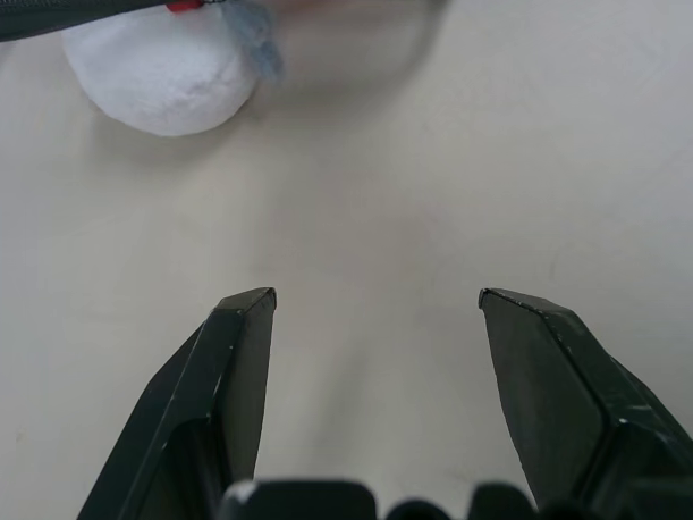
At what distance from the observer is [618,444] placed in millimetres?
60

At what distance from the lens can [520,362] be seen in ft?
0.28

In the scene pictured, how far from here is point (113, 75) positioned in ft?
0.51

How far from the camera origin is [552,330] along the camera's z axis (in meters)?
0.07

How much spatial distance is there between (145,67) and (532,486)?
0.541ft

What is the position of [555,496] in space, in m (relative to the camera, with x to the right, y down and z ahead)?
(0.033, 0.038, 0.071)

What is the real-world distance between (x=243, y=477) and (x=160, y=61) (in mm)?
139

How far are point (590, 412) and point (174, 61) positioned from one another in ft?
0.52

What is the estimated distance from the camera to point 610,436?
6.0cm

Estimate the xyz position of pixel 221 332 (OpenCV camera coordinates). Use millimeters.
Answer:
(-20, 12, 72)

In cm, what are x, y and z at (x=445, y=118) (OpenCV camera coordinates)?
(3.8, -5.4, 17.2)

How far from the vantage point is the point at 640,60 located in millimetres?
159

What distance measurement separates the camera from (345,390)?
0.15m

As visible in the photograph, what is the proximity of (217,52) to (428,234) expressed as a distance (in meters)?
0.10

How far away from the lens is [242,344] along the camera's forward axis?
0.235ft

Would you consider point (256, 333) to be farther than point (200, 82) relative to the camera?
No

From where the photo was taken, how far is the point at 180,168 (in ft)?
0.64

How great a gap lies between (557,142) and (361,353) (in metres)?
0.10

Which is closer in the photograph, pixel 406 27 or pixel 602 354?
pixel 602 354

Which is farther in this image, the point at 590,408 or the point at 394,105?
the point at 394,105
